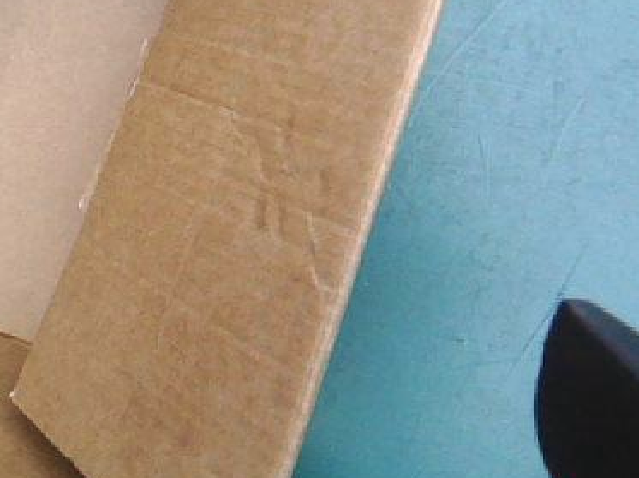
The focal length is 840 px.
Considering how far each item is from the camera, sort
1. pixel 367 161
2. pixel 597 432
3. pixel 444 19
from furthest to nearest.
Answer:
1. pixel 444 19
2. pixel 367 161
3. pixel 597 432

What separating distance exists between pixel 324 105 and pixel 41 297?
0.167 metres

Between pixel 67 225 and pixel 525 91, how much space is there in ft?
0.553

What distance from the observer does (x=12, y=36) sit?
29.9 cm

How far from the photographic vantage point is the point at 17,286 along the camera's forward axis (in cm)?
30.5

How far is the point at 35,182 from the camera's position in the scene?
0.992 feet

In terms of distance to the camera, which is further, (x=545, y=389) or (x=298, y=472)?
(x=298, y=472)

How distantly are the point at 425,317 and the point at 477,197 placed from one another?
0.045 m

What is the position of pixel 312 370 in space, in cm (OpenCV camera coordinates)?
(-0.2, 2.5, 17.0)

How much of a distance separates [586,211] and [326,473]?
12.6cm

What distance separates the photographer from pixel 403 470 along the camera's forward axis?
305 mm

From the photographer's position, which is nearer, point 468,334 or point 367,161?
point 367,161

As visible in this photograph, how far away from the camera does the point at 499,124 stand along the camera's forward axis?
29.7 centimetres

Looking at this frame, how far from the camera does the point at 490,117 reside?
29.7 centimetres

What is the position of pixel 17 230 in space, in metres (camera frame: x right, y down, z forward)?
(-0.110, -0.003, 0.304)

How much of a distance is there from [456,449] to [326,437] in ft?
0.143

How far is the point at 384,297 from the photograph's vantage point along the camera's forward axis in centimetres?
30.2

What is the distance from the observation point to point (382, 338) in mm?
303

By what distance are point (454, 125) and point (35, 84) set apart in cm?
15.2

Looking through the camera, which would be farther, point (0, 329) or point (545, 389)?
point (0, 329)

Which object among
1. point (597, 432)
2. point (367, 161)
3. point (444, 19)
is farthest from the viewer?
point (444, 19)

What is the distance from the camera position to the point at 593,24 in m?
0.293

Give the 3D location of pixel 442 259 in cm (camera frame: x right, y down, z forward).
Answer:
(4.2, 0.7, 30.0)
